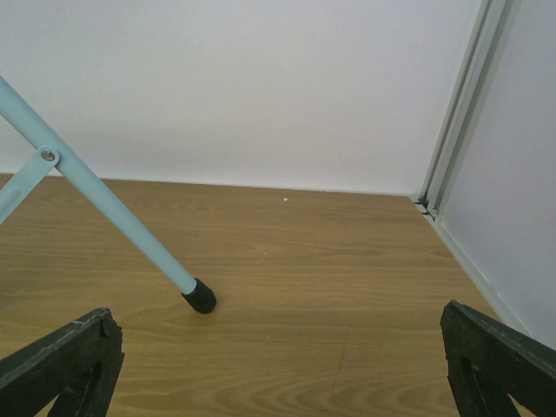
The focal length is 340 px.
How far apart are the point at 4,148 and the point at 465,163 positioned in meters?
0.622

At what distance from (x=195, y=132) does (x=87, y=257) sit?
215 mm

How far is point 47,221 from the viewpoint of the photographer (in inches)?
14.07

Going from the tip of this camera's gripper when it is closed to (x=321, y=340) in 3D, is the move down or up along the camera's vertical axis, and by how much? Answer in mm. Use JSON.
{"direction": "down", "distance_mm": 66}

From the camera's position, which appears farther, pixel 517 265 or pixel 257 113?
pixel 257 113

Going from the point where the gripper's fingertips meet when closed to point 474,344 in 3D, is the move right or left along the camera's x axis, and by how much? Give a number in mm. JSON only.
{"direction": "right", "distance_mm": 45}

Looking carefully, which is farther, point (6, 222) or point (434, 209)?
point (434, 209)

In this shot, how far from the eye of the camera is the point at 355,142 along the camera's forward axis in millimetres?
473

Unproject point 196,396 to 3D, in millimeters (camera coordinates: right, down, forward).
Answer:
(-52, 117, 212)

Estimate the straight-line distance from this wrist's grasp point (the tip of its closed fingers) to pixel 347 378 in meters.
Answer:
0.165

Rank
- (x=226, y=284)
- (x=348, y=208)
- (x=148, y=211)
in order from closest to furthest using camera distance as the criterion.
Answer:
(x=226, y=284)
(x=148, y=211)
(x=348, y=208)

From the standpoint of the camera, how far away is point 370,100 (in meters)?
0.444

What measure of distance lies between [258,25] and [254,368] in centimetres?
36.2

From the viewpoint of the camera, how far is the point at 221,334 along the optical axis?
0.835ft

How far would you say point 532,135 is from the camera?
34.1 centimetres

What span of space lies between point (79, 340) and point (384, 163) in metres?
0.469

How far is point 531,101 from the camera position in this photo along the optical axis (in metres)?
0.344

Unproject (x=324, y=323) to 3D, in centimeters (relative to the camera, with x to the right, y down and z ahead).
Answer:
(3.6, 9.1, 27.0)

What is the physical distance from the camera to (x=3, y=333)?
0.785 ft

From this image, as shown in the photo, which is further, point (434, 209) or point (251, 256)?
point (434, 209)

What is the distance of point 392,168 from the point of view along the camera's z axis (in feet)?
1.625

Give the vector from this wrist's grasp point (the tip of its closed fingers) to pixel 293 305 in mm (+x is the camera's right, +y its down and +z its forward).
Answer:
(11, 47, 190)

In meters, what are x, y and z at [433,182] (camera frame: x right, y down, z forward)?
(0.225, -0.039, 0.493)

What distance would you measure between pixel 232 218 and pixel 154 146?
0.167m

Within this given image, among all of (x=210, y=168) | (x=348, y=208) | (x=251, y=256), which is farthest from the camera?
(x=210, y=168)

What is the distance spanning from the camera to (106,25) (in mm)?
389

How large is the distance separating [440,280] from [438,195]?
20.9 centimetres
